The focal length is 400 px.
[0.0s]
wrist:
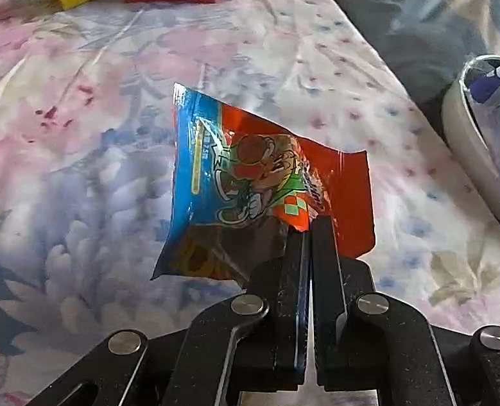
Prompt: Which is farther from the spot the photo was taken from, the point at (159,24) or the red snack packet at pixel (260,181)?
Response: point at (159,24)

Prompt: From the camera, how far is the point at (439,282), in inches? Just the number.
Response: 7.6

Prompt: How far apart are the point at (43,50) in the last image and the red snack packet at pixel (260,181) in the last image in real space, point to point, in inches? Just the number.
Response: 9.2

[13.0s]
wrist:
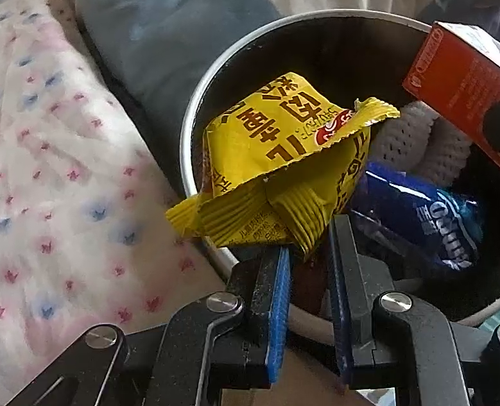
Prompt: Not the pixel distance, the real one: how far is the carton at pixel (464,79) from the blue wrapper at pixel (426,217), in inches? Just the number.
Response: 3.3

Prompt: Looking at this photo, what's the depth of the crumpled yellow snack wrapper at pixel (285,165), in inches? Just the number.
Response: 3.9

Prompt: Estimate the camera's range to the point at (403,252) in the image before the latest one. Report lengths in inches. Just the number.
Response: 7.9

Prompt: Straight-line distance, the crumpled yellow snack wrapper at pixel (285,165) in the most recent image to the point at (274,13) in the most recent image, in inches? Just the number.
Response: 7.6

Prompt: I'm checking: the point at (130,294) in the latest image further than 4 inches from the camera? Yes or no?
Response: Yes

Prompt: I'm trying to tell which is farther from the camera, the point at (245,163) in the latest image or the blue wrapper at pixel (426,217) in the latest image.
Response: blue wrapper at pixel (426,217) in the latest image

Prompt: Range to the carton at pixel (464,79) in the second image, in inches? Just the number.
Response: 5.1

